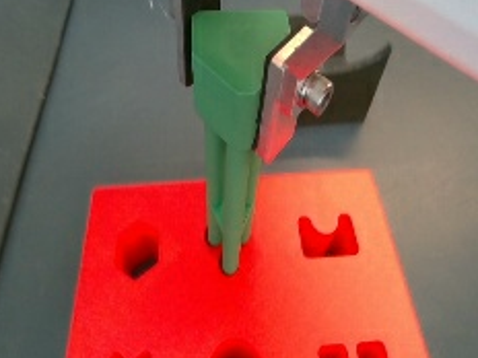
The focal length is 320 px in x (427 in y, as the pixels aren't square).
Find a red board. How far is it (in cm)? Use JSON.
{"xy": [326, 321], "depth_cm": 21.1}
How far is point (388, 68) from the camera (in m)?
0.395
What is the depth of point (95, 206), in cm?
25.4
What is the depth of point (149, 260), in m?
0.274
